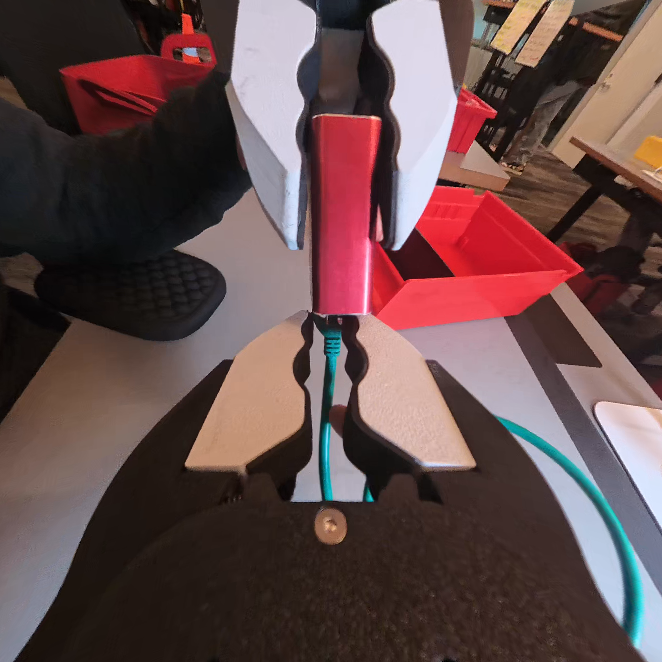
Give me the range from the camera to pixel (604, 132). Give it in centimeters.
Approx. 385.4 cm
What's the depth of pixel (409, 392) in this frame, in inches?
Approx. 3.2 in
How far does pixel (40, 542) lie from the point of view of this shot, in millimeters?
Approx. 185 mm
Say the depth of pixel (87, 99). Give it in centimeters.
Approx. 59.0 cm
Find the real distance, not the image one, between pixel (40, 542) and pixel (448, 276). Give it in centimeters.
Approx. 42.6 cm
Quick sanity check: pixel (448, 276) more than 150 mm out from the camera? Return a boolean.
True
